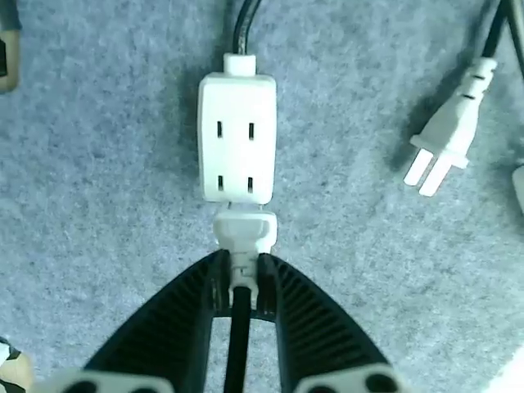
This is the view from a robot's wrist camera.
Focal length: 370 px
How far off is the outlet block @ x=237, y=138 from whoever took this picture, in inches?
5.5 inches
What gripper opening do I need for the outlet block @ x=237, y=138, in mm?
30 millimeters
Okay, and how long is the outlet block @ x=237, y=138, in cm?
5.6 centimeters
